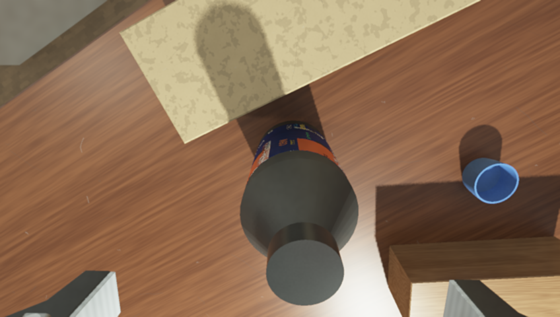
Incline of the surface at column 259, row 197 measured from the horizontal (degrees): 59
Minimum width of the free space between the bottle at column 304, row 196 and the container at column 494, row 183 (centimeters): 12
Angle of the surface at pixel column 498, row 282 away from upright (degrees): 88
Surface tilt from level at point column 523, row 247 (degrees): 90
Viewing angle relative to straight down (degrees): 17
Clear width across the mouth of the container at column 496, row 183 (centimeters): 3
